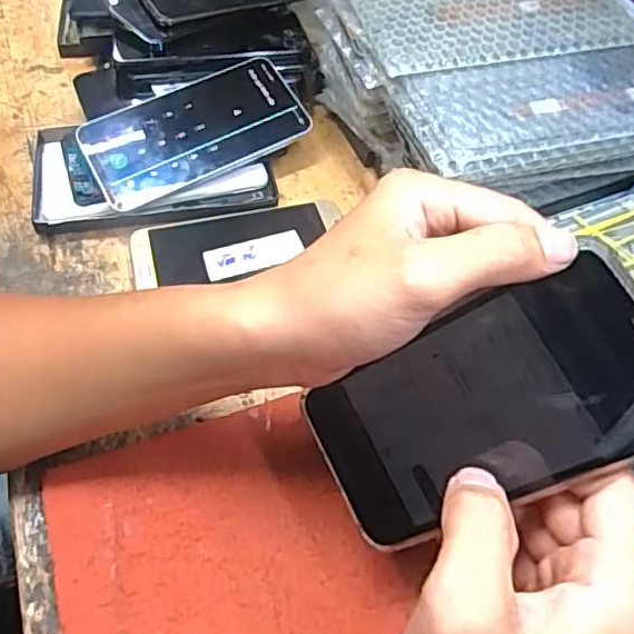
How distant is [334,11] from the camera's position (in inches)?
16.15

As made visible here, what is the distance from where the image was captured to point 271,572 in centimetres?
34.1

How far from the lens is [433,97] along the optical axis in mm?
368

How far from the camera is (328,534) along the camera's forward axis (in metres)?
0.352

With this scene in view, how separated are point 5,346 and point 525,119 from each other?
11.95 inches

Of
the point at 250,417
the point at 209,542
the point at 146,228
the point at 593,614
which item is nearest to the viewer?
the point at 593,614

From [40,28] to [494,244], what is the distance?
487 millimetres

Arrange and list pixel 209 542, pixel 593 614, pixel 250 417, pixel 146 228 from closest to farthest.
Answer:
pixel 593 614, pixel 209 542, pixel 250 417, pixel 146 228

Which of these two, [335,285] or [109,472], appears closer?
[335,285]

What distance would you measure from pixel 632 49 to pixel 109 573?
41.7 centimetres

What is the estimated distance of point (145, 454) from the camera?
1.164 ft

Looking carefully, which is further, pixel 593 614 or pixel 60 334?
pixel 60 334

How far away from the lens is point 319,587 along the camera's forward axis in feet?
1.120

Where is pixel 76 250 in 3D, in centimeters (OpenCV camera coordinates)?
(-16.5, -4.5, 41.4)

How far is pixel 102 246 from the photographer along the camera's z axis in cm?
41.8

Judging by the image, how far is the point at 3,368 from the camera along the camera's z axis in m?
0.291

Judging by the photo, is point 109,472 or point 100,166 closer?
point 109,472

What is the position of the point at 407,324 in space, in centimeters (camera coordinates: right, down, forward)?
(3.2, 0.0, 25.0)

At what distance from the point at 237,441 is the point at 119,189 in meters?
0.181

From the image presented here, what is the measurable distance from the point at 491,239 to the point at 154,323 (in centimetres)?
14.5

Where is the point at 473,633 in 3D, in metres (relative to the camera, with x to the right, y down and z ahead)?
(0.044, 0.091, 0.228)

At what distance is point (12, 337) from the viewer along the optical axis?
294mm

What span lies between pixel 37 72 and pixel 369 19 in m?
0.297
